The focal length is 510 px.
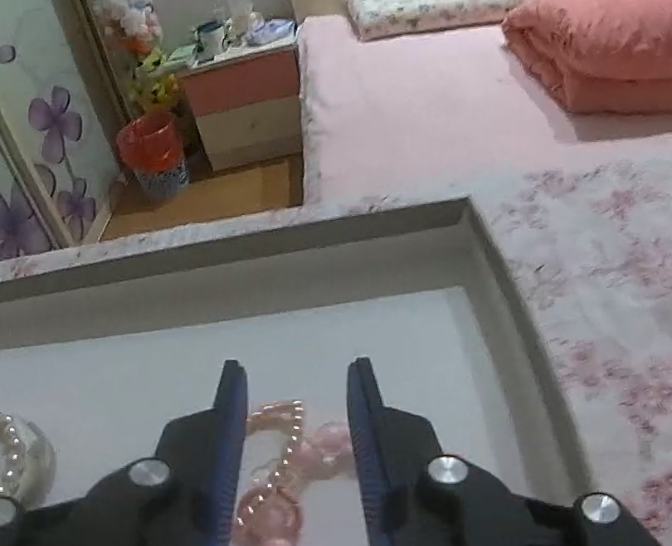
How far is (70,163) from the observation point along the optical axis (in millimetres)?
1653

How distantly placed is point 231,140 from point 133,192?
1.607 ft

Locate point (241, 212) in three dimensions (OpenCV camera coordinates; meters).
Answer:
(-0.328, -0.211, 1.737)

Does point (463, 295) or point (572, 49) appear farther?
point (572, 49)

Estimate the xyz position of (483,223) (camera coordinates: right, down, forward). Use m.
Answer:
(0.067, -0.022, 0.224)

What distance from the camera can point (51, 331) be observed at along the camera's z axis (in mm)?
265

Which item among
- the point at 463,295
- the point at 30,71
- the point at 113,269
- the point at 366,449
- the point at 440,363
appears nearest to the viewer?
the point at 366,449

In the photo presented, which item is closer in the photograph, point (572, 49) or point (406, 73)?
point (572, 49)

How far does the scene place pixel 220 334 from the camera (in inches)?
9.69

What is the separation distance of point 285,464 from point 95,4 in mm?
2042

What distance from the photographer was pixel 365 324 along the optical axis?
235 mm

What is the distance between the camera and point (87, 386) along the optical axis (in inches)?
9.15

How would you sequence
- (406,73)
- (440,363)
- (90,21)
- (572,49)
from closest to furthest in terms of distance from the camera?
(440,363)
(572,49)
(406,73)
(90,21)

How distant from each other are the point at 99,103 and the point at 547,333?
2148mm

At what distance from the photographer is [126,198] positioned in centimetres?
198.7

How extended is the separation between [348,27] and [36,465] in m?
1.78

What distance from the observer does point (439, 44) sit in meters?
1.41

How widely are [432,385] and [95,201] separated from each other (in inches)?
75.03

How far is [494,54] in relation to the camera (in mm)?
1288

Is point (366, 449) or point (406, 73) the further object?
point (406, 73)

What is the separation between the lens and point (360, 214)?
0.25 metres

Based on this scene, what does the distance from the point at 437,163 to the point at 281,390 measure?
0.79 metres

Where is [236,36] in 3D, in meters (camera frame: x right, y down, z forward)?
(-0.370, -0.906, 1.786)
